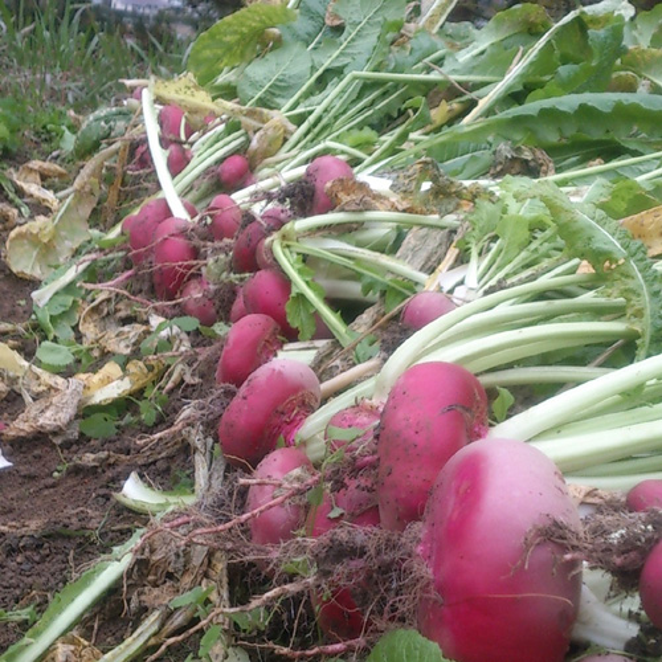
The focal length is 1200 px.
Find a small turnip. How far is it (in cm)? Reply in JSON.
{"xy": [268, 411], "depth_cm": 95.3}
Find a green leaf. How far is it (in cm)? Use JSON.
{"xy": [233, 39], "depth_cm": 160.3}
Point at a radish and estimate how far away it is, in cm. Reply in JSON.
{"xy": [424, 434], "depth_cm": 80.3}
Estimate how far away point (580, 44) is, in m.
1.364
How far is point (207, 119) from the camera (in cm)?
158.0
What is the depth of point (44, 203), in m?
1.636
